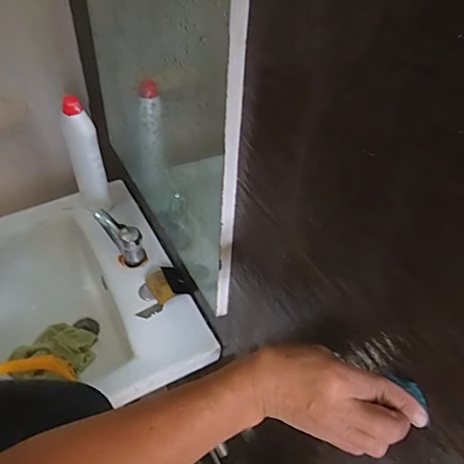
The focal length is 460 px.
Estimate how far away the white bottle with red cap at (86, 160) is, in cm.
88.9
